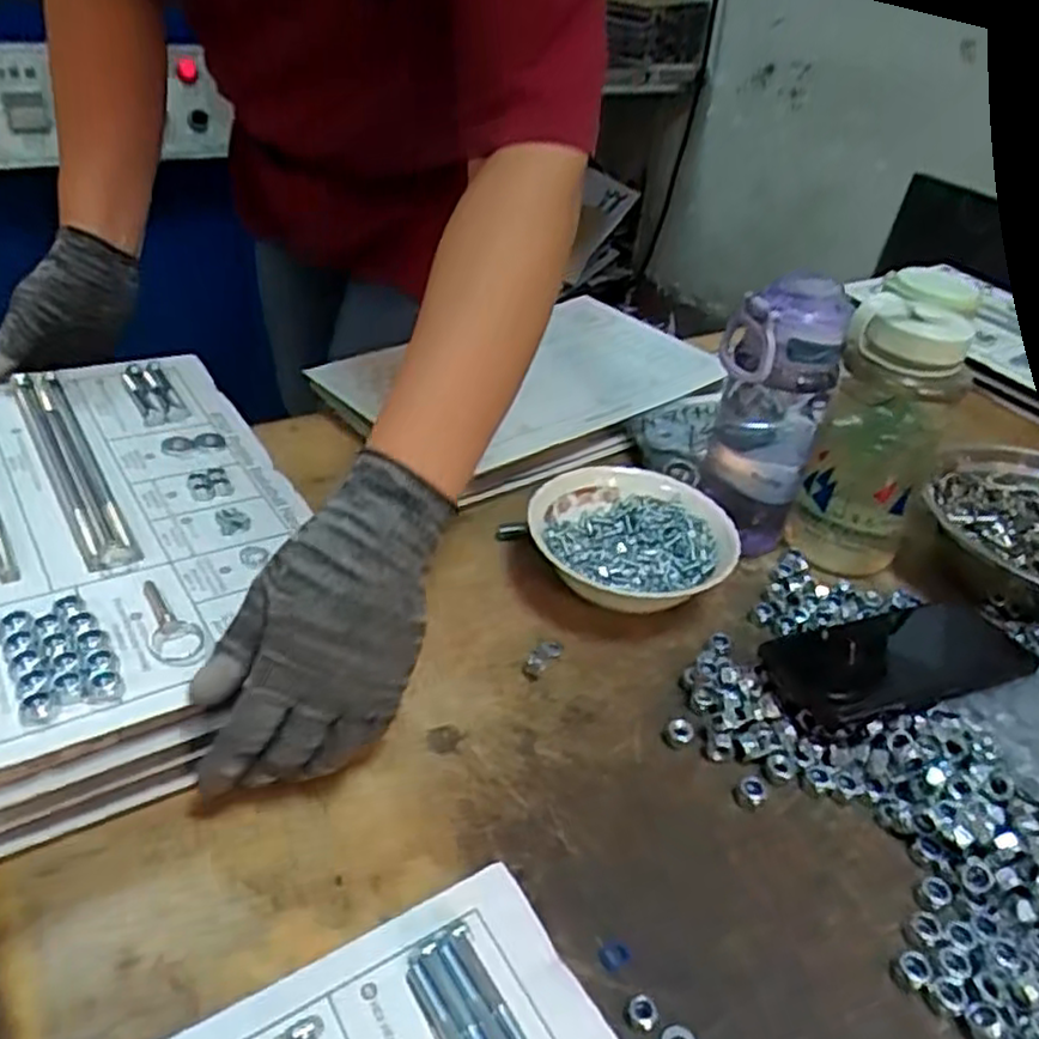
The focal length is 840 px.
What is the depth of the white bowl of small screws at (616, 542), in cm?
60.9
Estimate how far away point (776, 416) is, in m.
0.593
